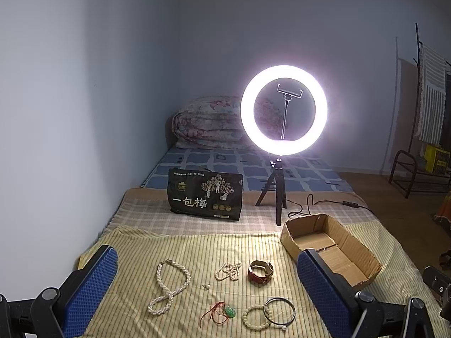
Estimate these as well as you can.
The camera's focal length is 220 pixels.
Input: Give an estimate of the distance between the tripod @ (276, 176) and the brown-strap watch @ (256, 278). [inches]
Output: approximately 12.9 inches
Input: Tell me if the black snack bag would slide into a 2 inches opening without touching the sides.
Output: no
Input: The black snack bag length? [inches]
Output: approximately 9.3 inches
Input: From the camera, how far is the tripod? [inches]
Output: approximately 25.6 inches
